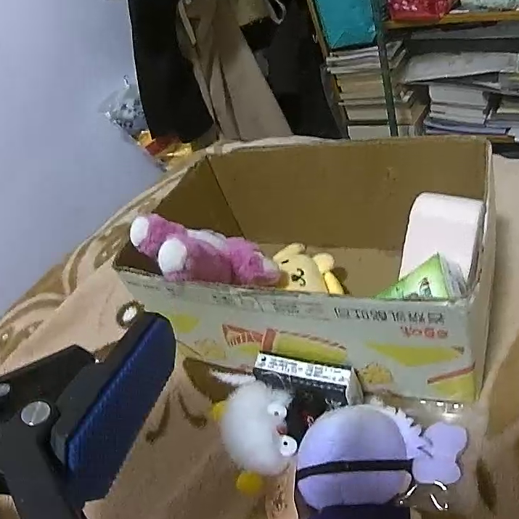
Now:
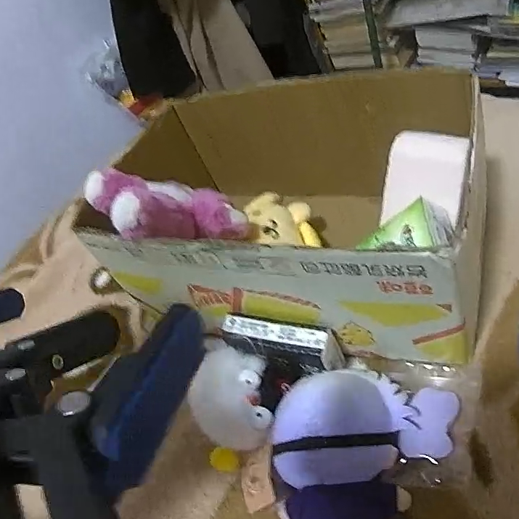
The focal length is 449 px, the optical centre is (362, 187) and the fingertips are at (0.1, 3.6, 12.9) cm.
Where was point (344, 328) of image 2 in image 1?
[366, 367]
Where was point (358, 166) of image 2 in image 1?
[380, 223]
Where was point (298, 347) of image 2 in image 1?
[324, 383]
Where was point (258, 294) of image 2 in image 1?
[290, 335]
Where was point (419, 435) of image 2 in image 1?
[430, 463]
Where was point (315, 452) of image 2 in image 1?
[335, 476]
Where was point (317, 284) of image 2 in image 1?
[346, 327]
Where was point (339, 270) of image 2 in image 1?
[367, 316]
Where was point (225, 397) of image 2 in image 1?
[254, 427]
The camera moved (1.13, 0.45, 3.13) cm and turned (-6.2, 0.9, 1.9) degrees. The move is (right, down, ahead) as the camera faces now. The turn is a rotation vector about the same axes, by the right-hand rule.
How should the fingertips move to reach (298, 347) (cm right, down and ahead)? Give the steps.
In image 1: (324, 383)
Lens distortion: significant, but it mostly cancels in the depth
With the camera's turn undone = (324, 383) rotated by (6.2, -0.9, -1.9) degrees = (324, 329)
Parallax in x = 324 - 298 = 26 px
Pixels from centre = 324 - 362 = -38 px
Depth = (focal length * move right - pixels from centre * move ahead) / parallax = (449 * 1.13 - (-38) * 3.13) / 26 = (507.37 - (-118.94)) / 26 = 626.31 / 26 = 24.1 cm
Right of the camera: about -3.6 cm
Down from the camera: about 9.0 cm
Offset = (right, down, depth) - fingertips = (-3.6, 9.0, 24.1) - (0.1, 3.6, 12.9) = (-3.7, 5.4, 11.2) cm
Would the fingertips close on that exact spot? no
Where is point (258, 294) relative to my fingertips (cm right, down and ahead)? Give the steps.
In image 1: (290, 335)
Lens distortion: small
With the camera's turn undone = (290, 335) rotated by (6.2, -0.9, -1.9) degrees = (289, 285)
Parallax in x = 289 - 258 = 31 px
Pixels from centre = 289 - 362 = -73 px
Depth = (focal length * move right - pixels from centre * move ahead) / parallax = (449 * 1.13 - (-73) * 3.13) / 31 = (507.37 - (-228.49)) / 31 = 735.86 / 31 = 23.7 cm
Right of the camera: about -5.7 cm
Down from the camera: about 5.8 cm
Offset = (right, down, depth) - fingertips = (-5.7, 5.8, 23.7) - (0.1, 3.6, 12.9) = (-5.8, 2.2, 10.8) cm
Would the fingertips close on that exact spot? no
